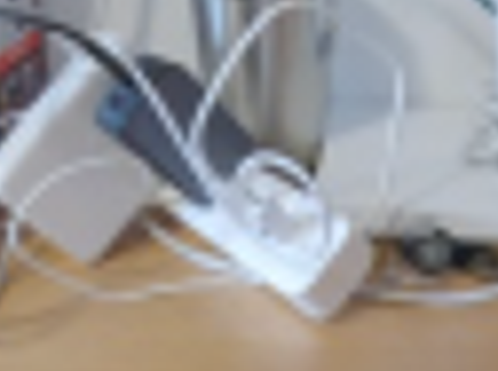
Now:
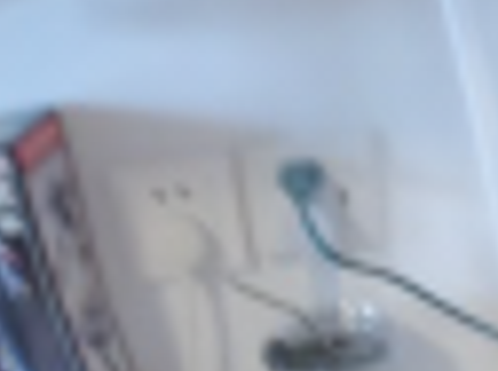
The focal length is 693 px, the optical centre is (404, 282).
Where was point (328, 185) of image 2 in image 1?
out of view
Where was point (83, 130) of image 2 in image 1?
out of view
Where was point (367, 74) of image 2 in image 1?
out of view
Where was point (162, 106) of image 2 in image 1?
out of view
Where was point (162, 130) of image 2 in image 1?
out of view
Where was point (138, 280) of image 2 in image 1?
out of view
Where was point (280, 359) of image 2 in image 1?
out of view
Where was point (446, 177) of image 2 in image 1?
out of view
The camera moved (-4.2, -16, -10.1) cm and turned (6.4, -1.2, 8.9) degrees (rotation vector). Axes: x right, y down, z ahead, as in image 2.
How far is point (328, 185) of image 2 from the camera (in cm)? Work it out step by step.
Match in image 1: out of view, so can't triangulate
Estimated depth ≈ 45.6 cm
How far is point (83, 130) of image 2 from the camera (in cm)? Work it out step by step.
Match in image 1: out of view, so can't triangulate
Estimated depth ≈ 42.5 cm
